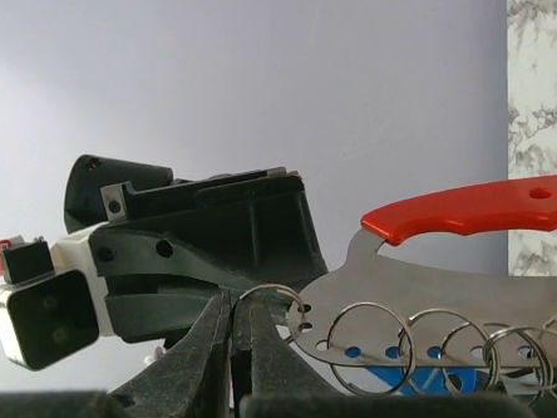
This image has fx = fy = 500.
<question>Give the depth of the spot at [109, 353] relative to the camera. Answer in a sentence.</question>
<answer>The spot at [109, 353] lies at roughly 31.8 inches from the camera.</answer>
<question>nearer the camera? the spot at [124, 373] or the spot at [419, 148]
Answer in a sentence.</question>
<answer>Depth-wise, of the spot at [124, 373] and the spot at [419, 148], the nearer is the spot at [419, 148].</answer>
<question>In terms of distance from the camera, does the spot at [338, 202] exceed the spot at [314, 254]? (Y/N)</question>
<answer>Y</answer>
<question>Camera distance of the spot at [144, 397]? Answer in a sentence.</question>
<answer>Seen from the camera, the spot at [144, 397] lies at a depth of 2.8 inches.</answer>
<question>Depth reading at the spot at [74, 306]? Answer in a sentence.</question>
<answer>The spot at [74, 306] sits 9.1 inches from the camera.</answer>
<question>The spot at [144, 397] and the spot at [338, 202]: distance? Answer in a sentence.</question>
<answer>The segment joining the spot at [144, 397] and the spot at [338, 202] has a length of 26.0 inches.</answer>
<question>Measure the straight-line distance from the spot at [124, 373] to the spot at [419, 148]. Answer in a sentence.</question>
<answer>The distance separating the spot at [124, 373] and the spot at [419, 148] is roughly 23.3 inches.</answer>
